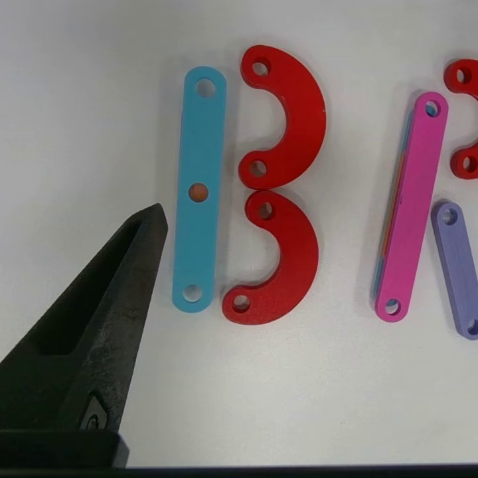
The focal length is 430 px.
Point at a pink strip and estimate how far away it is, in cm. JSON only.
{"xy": [408, 224], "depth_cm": 24.1}
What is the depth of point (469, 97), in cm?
25.3
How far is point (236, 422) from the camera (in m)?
0.237
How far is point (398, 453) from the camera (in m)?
0.265
